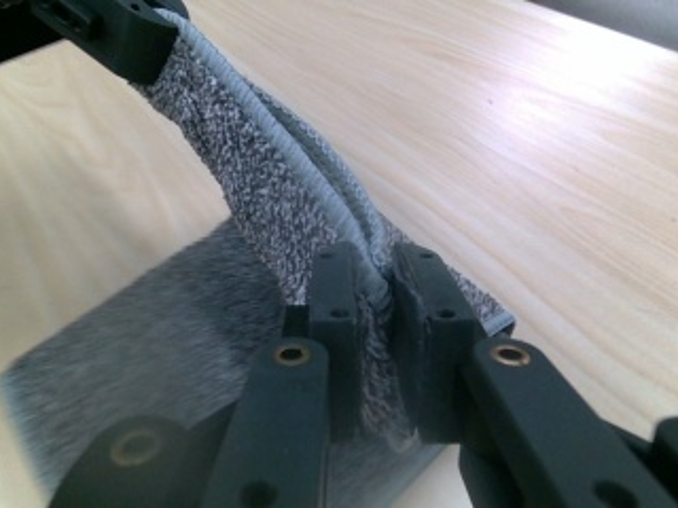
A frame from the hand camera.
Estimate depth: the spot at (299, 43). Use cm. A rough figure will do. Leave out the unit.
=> 37
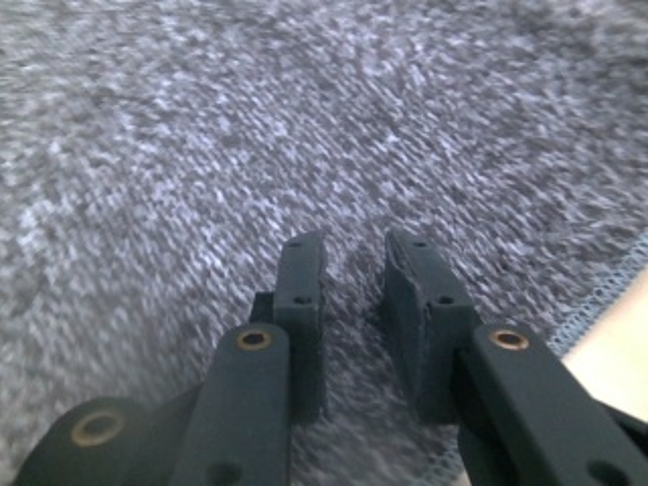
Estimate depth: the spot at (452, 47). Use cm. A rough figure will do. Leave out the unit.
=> 16
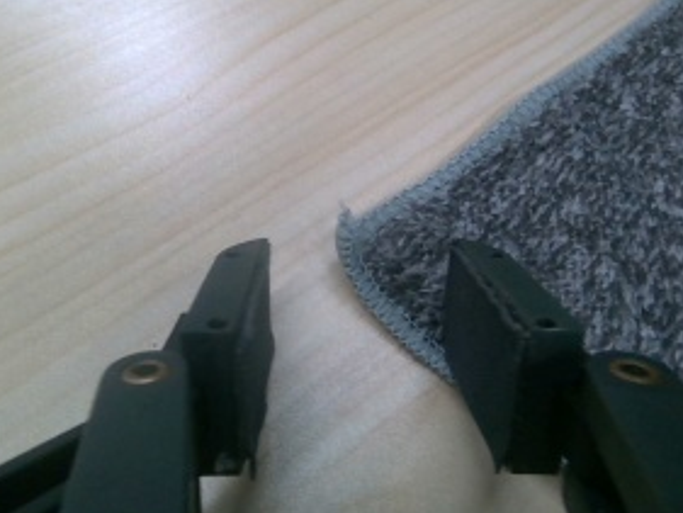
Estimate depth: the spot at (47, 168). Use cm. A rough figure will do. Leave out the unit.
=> 13
